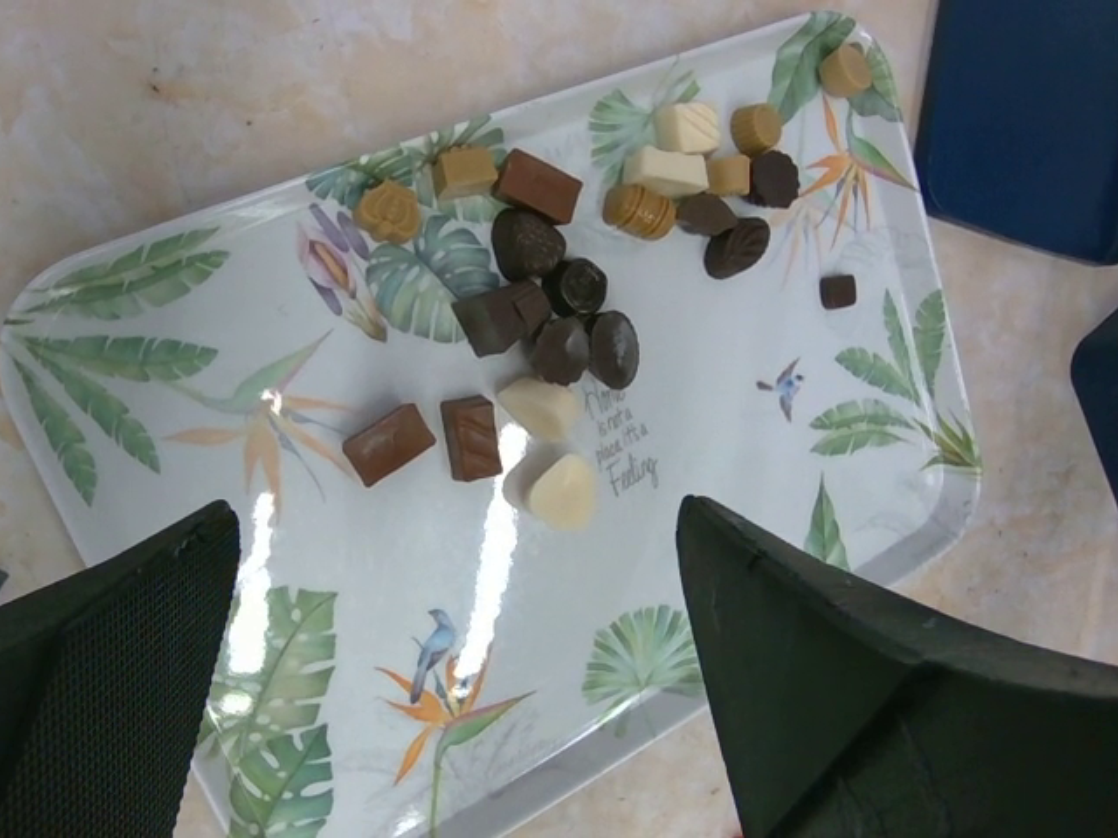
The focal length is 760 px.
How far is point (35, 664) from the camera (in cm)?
7.7
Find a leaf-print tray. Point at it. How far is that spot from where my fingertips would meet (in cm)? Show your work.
Where the fingertips would meet: pixel (457, 517), depth ≈ 14.9 cm
Leaf-print tray: pixel (458, 662), depth ≈ 35.1 cm
Forward = object depth − fingertip depth = 35.1 − 14.9 = 20.2 cm
Right of the fingertips ≈ 0.0 cm
Down from the fingertips ≈ 9.4 cm
Total distance = √(forward² + right² + down²) = √(20.2² + 0.0² + 9.4²) = 22.3 cm
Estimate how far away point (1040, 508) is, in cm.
48.6
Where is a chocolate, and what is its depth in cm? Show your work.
Position in the image: (381, 449)
Opposite edges: (353, 466), (423, 423)
Span in pixels = √((423 − 353)² + (466 − 423)²) = 82 px
Actual span ≈ 3.4 cm
Distance from the camera = focal length × actual span ÷ span in pixels = 760 × 3.4 ÷ 82 = 31.5 cm
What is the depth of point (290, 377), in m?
0.316
